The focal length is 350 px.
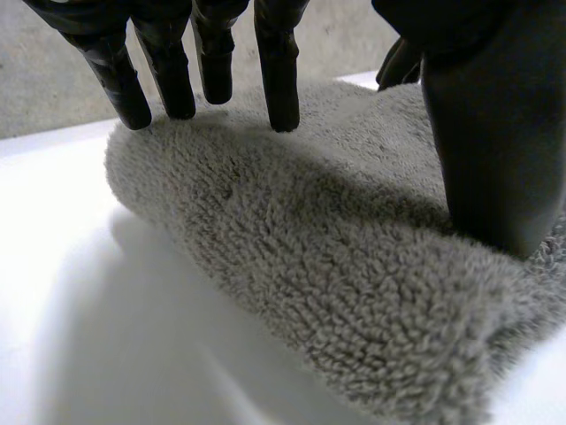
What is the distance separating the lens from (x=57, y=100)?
1.804 ft

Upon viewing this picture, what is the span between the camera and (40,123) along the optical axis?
21.55 inches

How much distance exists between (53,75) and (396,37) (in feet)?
2.589

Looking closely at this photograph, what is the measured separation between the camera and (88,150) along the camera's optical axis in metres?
0.453

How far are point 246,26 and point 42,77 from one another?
36.8 centimetres

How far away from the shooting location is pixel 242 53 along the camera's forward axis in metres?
0.693

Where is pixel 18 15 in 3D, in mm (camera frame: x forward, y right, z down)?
(492, -378, -285)

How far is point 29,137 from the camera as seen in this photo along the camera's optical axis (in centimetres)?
52.5

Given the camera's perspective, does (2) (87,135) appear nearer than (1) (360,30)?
Yes

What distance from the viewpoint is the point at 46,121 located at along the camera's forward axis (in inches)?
21.69

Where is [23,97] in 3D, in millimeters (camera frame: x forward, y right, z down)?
(525, -397, -179)

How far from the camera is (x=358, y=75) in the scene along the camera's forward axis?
84.7 cm

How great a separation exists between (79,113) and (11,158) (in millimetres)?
162

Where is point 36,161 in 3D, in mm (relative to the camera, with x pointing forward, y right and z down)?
(425, -306, -67)

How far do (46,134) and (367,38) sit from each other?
73.0 cm

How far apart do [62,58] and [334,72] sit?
0.564 meters

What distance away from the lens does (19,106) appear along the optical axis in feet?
1.724

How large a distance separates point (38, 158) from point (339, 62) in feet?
2.184

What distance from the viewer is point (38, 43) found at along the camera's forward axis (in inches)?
20.22
